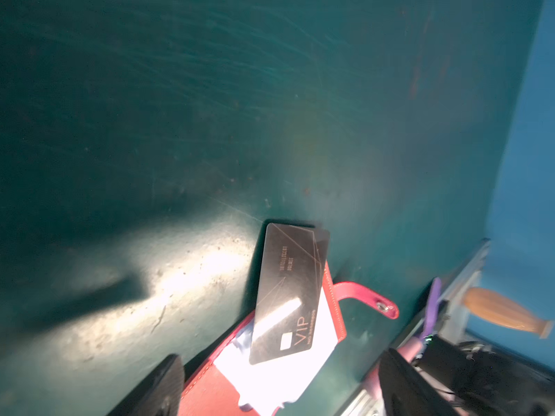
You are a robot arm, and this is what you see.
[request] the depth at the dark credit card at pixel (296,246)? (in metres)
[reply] 0.152 metres
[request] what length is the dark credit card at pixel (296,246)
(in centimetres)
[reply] 9.1 centimetres
